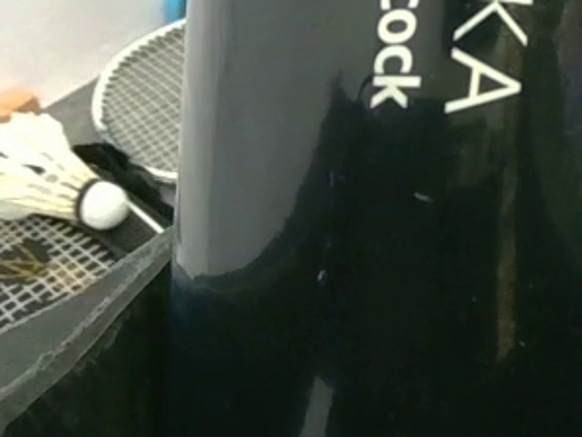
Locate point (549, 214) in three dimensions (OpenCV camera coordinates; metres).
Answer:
(0.026, 0.000, 0.082)

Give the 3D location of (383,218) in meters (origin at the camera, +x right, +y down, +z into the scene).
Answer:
(0.009, 0.000, 0.083)

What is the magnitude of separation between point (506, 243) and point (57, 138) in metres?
0.47

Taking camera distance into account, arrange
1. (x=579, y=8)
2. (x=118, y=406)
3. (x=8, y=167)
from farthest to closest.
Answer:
(x=8, y=167), (x=118, y=406), (x=579, y=8)

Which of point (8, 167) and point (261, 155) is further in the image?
point (8, 167)

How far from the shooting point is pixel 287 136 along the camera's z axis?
86mm

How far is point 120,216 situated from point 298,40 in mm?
431

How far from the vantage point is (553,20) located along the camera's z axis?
0.08 meters

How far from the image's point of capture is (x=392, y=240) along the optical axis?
84 millimetres

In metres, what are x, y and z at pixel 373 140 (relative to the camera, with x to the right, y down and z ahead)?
(0.008, -0.008, 0.081)

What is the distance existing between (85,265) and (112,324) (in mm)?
399

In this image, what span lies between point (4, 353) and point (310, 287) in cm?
3.4

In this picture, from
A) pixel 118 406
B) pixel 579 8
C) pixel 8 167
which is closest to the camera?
pixel 579 8

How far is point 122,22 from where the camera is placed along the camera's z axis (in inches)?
28.54

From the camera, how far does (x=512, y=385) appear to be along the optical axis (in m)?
0.09

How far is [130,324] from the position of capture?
0.11m

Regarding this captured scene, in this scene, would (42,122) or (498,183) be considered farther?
(42,122)

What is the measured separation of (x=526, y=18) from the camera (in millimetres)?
75

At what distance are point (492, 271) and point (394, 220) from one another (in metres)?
0.01

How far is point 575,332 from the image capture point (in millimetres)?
87

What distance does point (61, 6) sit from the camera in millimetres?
689

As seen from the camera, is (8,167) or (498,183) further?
(8,167)
